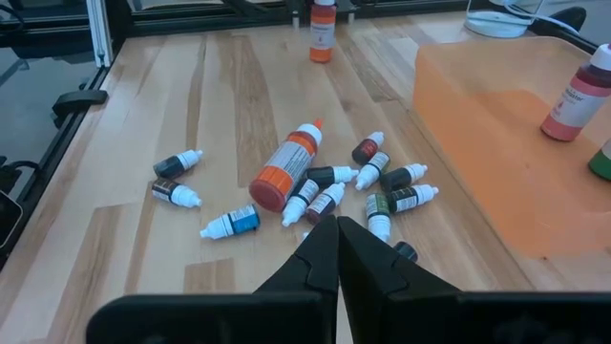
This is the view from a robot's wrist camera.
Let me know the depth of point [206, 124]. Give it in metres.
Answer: 0.371 m
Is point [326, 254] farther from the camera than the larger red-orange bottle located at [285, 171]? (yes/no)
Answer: No
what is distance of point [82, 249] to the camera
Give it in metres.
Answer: 0.252 m
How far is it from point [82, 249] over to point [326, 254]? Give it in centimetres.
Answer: 26.2 cm
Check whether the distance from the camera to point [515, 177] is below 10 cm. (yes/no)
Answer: No
